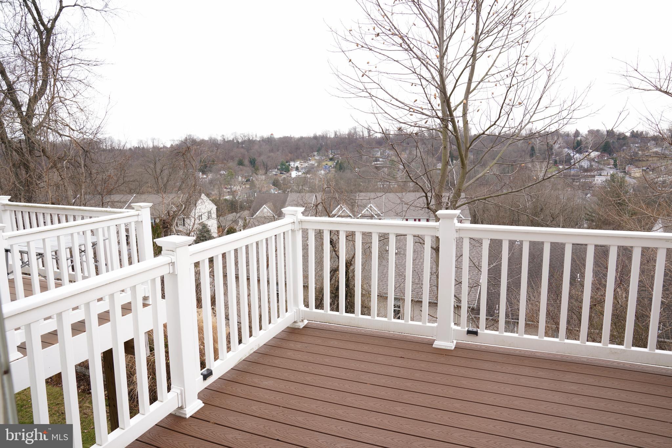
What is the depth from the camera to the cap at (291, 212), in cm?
369.0
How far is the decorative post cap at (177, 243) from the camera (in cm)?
241.4
